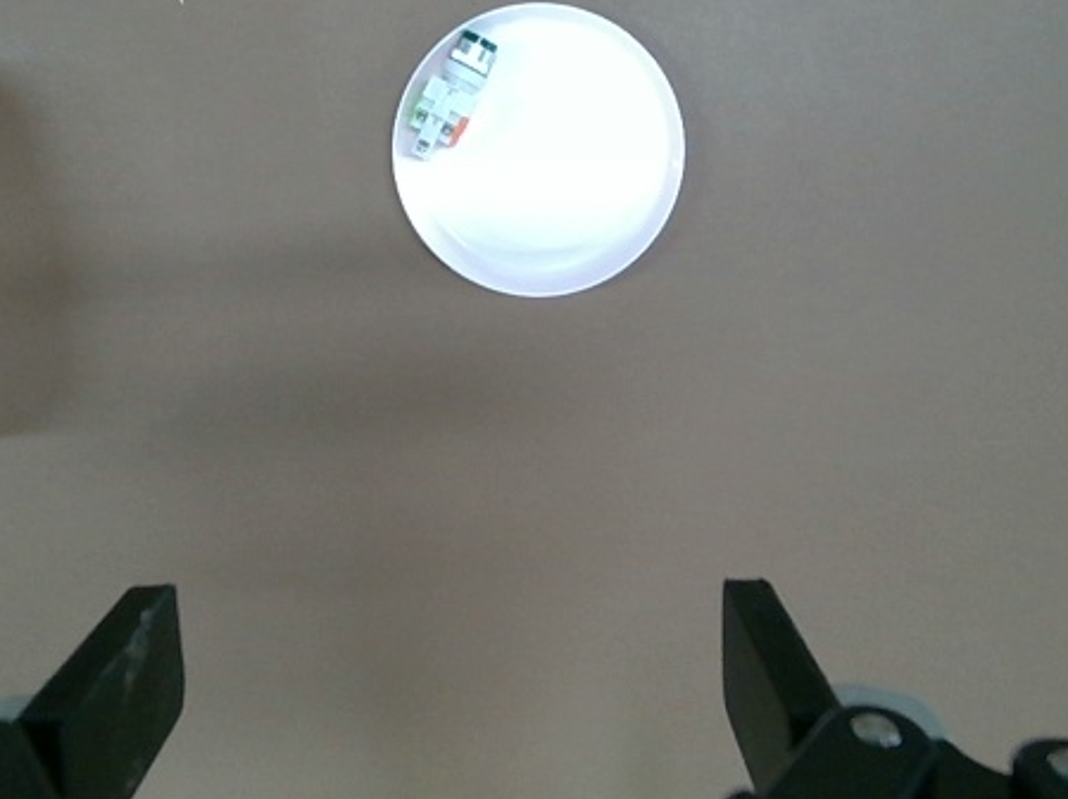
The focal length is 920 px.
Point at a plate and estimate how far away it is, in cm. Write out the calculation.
Pixel: (557, 189)
Opposite edges: (538, 3), (538, 296)
Span in the image = 296 - 3 = 293 px
Real span ~ 18.5 cm
Depth = focal length * real span / span in the image = 920 * 18.5 / 293 = 58.1 cm
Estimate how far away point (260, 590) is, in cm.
65.5
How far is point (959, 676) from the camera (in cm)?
63.8
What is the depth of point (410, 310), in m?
0.618
